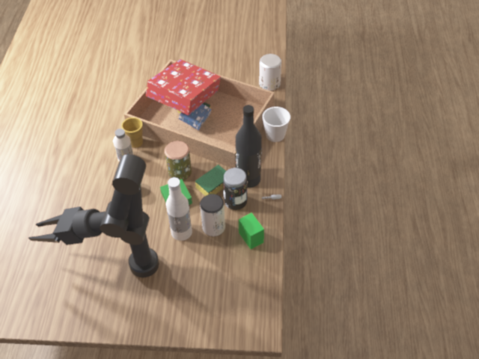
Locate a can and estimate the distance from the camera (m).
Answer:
[270, 72], 2.035 m

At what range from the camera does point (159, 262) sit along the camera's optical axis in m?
1.659

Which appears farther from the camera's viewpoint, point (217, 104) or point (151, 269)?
point (217, 104)

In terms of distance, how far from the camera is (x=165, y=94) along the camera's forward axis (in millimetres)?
1888

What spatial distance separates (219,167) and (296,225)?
3.147 ft

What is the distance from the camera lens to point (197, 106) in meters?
1.934

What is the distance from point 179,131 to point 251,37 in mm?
554

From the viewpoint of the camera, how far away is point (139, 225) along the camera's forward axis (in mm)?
1483

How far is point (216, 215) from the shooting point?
1.645 metres

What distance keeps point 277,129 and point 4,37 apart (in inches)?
94.23

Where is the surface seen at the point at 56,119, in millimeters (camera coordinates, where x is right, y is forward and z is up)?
(-621, 2032, 204)

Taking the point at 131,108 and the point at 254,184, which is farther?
the point at 131,108

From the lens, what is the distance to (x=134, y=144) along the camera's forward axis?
193.0 centimetres

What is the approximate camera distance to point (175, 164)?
1.790 meters

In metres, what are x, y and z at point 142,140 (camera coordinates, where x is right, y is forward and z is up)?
(-0.315, 1.947, 0.125)

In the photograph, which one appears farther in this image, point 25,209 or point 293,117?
point 293,117

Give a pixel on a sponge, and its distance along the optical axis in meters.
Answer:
(211,181), 1.809 meters

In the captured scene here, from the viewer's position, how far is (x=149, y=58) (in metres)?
2.225

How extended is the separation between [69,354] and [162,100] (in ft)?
3.660
